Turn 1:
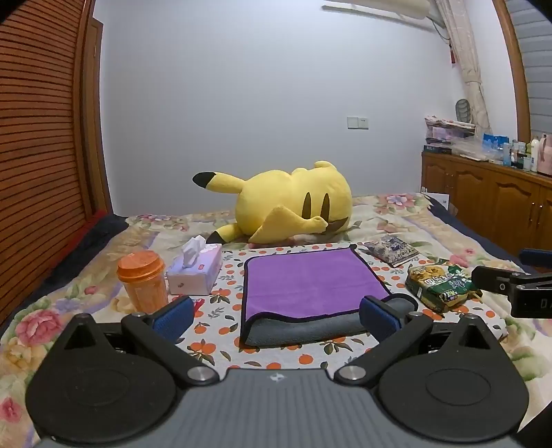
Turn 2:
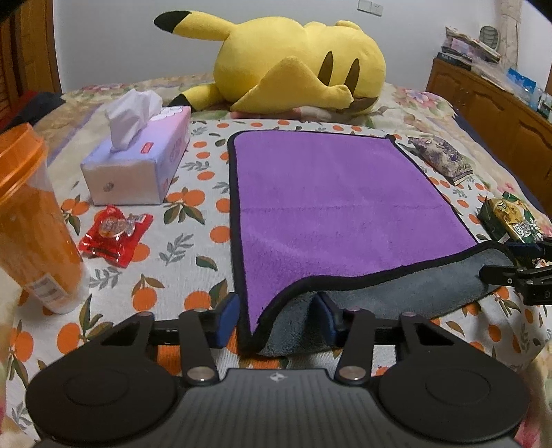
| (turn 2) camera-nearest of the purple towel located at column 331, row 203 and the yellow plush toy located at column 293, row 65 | purple towel |
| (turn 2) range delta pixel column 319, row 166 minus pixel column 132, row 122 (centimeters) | 11.7 |
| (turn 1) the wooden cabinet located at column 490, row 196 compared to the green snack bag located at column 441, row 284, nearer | green snack bag |
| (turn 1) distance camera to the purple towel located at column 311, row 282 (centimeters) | 54.6 |
